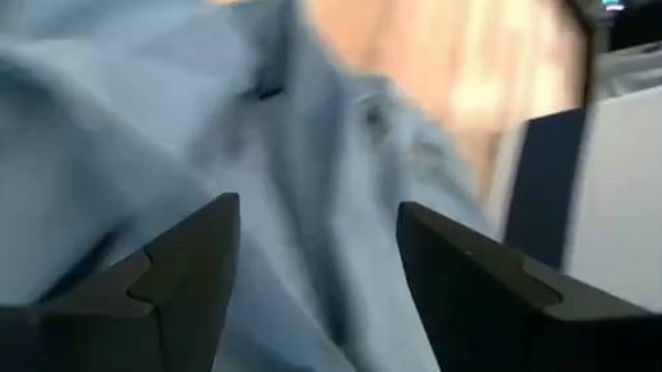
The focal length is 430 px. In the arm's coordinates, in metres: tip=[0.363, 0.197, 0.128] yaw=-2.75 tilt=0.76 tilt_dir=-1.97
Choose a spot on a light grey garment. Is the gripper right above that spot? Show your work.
Light grey garment: pixel (85, 99)
Spot straight below the gripper: (146, 221)
Gap right in the image ~ -0.051 m
Gap up in the image ~ 0.034 m
Image right, in the arm's axes = (cos(yaw), sin(yaw)) = (cos(-2.75), sin(-2.75)) = (-0.924, -0.382)
Image up, in the arm's axes = (-sin(yaw), cos(yaw)) = (0.382, -0.924)
Move = gap right * image right + gap up * image up = -0.051 * (-0.924, -0.382) + 0.034 * (0.382, -0.924) = (0.060, -0.012) m
Goal = tip + move = (0.363, 0.197) + (0.060, -0.012) = (0.423, 0.185) m
Length of the move = sqrt(0.060**2 + (-0.012)**2) = 0.061 m
Lined up (within 0.02 m)? 0.061 >= 0.02, so no
